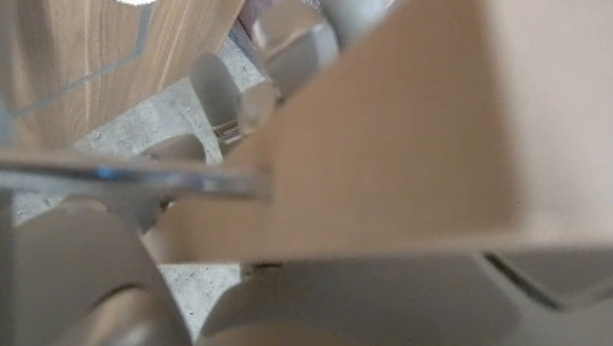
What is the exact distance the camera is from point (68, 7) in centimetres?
39.8

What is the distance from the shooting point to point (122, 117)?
78.2cm

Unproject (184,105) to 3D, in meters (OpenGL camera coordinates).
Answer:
(-0.280, 0.144, -0.858)

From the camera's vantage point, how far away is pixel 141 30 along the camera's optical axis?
21.64 inches

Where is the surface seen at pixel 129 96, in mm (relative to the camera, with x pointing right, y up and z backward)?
(-349, 139, -727)

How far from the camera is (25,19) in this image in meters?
0.367

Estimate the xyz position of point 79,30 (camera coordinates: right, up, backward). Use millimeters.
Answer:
(-277, 160, -441)

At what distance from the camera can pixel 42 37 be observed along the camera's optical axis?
405 millimetres

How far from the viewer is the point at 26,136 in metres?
0.568

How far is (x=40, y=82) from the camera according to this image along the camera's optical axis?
0.476 meters

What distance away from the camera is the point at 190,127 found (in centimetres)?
85.0

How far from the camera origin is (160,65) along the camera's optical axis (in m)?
0.714

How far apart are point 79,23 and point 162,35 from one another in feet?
0.622
